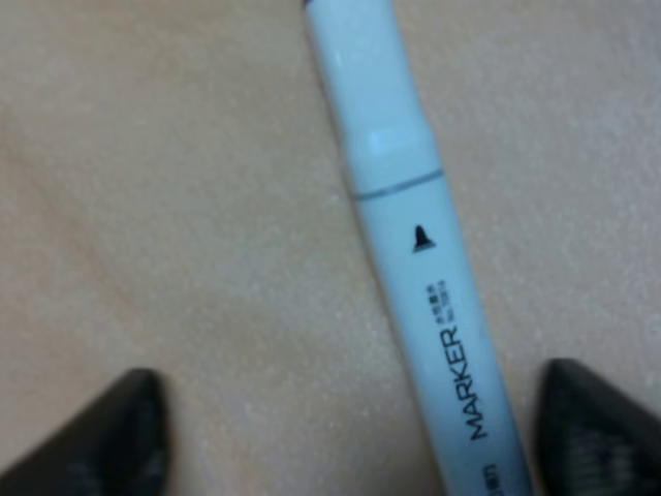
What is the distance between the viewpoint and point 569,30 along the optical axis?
10.9 cm

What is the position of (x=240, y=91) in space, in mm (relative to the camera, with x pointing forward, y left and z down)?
(106, 16, -26)

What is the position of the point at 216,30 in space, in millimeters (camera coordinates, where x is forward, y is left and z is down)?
(104, 19, -36)

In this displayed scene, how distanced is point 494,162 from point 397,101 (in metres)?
0.024

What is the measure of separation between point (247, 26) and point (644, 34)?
68mm

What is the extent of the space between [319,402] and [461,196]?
4.6cm

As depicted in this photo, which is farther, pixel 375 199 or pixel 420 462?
pixel 420 462

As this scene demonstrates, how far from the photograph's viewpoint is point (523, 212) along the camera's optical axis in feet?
0.373

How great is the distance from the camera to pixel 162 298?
0.366 feet

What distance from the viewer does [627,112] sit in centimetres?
11.2

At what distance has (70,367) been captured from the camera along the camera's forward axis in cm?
11.3

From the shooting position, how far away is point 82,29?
0.103m

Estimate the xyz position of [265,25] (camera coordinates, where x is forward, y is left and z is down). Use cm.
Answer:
(10.5, 1.1, -3.7)

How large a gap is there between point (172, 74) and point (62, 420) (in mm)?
64

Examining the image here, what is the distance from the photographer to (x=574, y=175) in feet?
0.372

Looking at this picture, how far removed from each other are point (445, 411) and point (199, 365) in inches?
1.75

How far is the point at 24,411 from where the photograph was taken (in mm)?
113

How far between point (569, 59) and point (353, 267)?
5.2 centimetres

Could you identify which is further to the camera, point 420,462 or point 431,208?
point 420,462

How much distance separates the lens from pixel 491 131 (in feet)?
0.363
